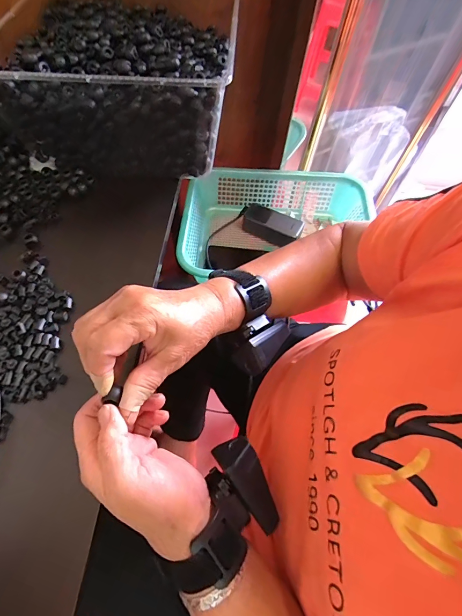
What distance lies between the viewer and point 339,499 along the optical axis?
0.225m

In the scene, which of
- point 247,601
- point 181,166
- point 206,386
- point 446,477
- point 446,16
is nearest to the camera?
point 446,477

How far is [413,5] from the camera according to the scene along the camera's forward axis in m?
0.675

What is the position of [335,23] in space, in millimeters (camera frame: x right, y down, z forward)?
(473, -1318, 1486)

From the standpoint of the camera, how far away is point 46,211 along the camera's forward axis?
0.415m

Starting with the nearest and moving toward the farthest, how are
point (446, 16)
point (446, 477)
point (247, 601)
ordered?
point (446, 477)
point (247, 601)
point (446, 16)

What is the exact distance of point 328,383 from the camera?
0.870 feet

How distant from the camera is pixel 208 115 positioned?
0.364 meters

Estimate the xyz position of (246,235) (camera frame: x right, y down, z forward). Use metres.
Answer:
(0.030, -0.175, 0.770)

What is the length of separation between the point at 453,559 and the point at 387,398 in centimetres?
8.0

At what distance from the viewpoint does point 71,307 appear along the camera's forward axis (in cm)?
34.7

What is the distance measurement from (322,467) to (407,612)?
79mm

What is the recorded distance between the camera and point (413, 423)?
208mm

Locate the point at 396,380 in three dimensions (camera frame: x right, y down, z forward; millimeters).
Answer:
(104, 45, 224)

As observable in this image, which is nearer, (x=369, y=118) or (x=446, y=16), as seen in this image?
(x=446, y=16)

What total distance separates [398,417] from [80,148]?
1.515 feet

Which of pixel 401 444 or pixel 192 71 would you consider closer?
pixel 401 444

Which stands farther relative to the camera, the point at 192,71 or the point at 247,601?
the point at 192,71

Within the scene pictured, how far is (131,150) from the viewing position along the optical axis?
15.87 inches

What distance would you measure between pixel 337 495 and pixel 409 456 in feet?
0.177

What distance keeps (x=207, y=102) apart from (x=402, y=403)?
0.349 meters

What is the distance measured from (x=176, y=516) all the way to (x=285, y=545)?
10.7 centimetres

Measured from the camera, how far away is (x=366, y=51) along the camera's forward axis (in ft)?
2.743
